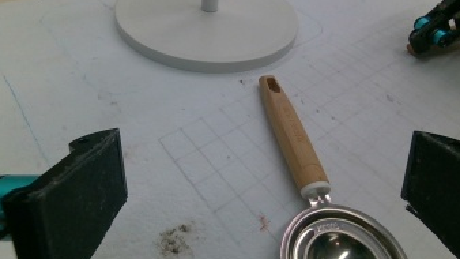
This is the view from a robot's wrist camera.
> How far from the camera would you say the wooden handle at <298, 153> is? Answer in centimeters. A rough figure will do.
About 21 centimeters.
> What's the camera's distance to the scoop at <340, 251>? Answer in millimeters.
I'd estimate 172 millimeters.
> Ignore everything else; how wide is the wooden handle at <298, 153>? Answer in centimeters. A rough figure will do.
Looks like 2 centimeters.
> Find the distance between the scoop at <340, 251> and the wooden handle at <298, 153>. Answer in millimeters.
~66 millimeters
